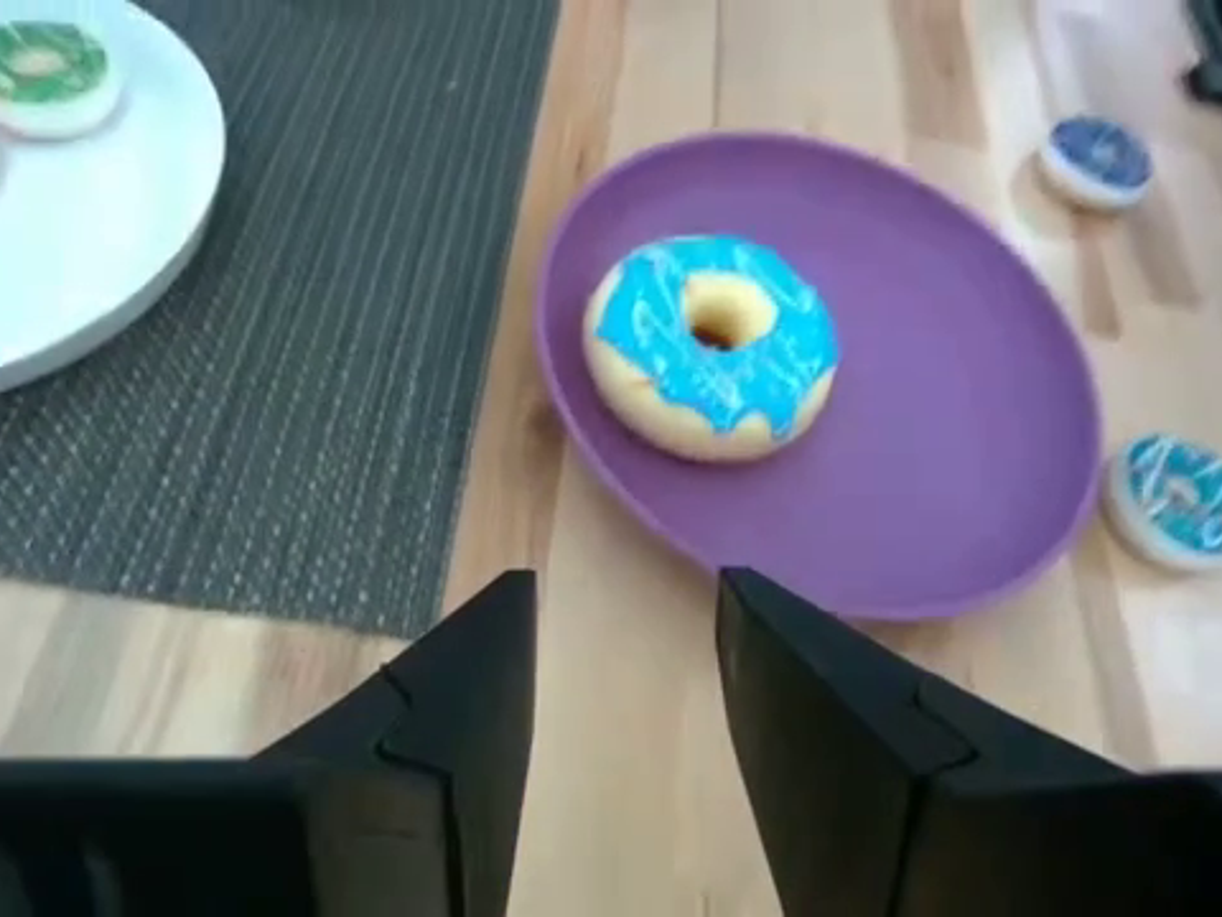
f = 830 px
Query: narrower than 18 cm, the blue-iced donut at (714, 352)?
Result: yes
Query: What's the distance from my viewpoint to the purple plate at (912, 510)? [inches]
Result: 10.6
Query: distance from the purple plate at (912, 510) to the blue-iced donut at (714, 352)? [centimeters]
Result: 8.5
